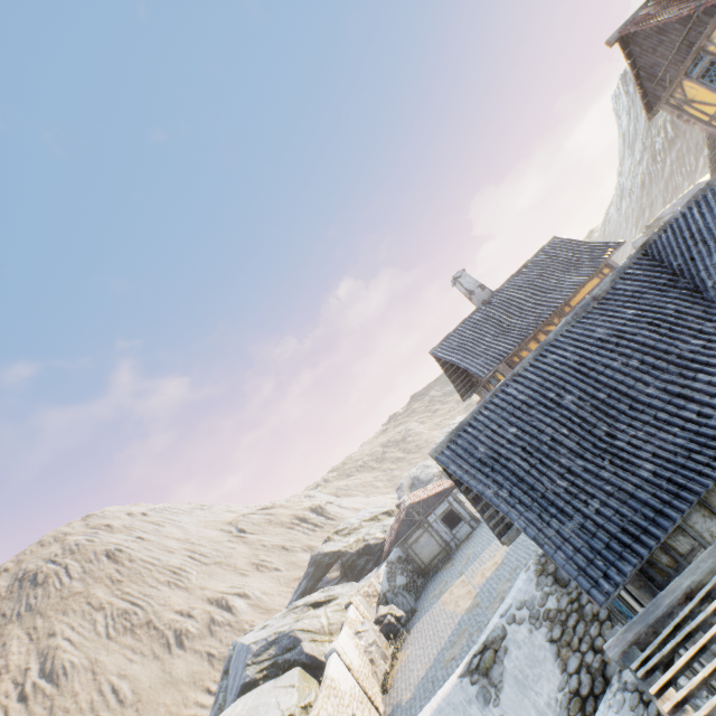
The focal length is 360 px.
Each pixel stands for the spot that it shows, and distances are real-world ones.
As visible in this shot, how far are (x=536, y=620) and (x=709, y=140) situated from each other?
31.6 m

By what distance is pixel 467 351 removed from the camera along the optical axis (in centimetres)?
1803

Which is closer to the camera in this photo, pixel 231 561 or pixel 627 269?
pixel 627 269

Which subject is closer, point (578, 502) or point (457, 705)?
point (578, 502)

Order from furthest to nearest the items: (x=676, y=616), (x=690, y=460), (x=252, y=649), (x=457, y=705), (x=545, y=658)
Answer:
(x=252, y=649)
(x=545, y=658)
(x=457, y=705)
(x=690, y=460)
(x=676, y=616)

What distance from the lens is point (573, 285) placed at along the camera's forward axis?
1738 cm

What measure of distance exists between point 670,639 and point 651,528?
1414 mm

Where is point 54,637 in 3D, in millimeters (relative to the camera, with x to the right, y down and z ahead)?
(-41573, 38205, 49000)

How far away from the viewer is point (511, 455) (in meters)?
7.29

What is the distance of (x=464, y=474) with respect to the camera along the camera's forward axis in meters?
7.59

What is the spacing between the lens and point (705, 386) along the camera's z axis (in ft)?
21.0

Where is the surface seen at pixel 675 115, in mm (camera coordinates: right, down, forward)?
(13531, -10333, 15273)

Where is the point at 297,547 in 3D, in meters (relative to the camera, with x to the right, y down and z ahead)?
(-10.28, 31.96, 60.34)

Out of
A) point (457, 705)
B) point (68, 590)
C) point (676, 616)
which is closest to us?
point (676, 616)

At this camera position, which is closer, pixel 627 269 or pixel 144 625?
pixel 627 269

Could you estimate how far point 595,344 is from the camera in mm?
8070

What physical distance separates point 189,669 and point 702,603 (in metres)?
53.8

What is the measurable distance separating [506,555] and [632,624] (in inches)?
623

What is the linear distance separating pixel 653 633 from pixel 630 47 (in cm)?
2057

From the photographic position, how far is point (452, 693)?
7.21m

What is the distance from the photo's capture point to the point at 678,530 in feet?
18.4

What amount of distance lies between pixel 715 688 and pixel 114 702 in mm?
55864

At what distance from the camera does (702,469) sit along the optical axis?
5480 mm
